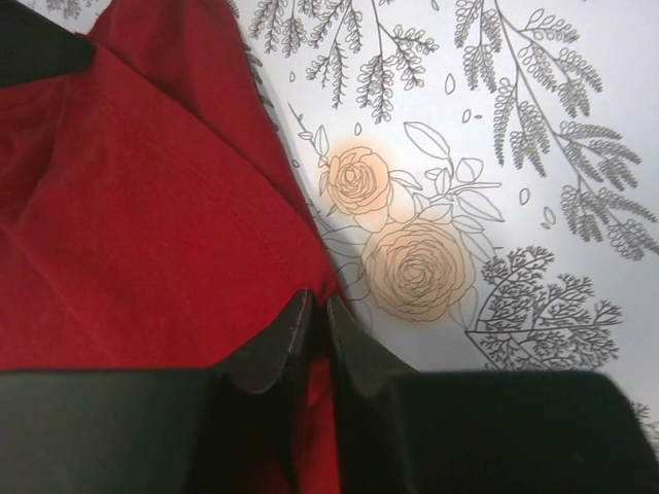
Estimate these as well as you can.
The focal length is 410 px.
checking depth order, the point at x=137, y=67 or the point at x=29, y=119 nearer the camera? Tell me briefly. It's the point at x=137, y=67.
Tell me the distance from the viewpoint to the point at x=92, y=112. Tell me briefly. I'd estimate 18.7 centimeters.
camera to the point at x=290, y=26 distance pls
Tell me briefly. 16.7 centimeters.
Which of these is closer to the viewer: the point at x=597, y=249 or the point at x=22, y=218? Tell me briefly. That's the point at x=597, y=249.
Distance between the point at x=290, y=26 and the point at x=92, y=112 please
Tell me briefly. About 10.1 centimeters.
